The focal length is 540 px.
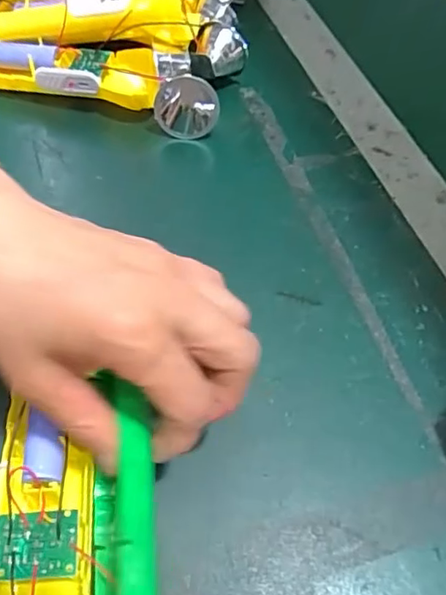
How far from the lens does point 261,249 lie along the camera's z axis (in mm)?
347

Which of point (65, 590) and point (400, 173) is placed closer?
point (65, 590)

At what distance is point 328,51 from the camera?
1.504ft

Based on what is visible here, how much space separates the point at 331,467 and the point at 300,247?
0.134 meters

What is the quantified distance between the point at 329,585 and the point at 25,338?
6.80 inches

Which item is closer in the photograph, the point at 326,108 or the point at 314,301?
the point at 314,301

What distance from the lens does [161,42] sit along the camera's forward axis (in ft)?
1.265

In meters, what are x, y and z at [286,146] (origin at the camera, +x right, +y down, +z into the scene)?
(0.043, -0.108, 0.393)

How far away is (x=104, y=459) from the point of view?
21.8 cm

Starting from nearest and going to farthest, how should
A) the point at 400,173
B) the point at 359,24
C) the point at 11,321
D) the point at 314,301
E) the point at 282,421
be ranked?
the point at 11,321
the point at 282,421
the point at 314,301
the point at 400,173
the point at 359,24

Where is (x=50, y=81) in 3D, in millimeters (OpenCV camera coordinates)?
(-126, -156, 377)

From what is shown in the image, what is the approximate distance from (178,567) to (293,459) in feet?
0.248

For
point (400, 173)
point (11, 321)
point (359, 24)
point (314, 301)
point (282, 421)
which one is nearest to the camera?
point (11, 321)

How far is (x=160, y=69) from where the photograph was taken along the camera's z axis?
0.385 m

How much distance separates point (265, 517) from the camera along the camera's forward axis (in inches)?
10.18

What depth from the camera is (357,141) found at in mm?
401

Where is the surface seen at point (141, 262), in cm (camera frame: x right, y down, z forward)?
(-3.2, -1.3, 20.2)

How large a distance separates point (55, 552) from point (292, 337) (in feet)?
0.549

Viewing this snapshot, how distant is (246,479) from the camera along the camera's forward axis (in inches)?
10.50

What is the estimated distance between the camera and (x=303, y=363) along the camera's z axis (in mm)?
304

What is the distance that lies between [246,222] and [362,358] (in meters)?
0.115

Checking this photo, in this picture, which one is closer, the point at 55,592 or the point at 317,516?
the point at 55,592

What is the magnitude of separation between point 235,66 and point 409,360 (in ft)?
0.824
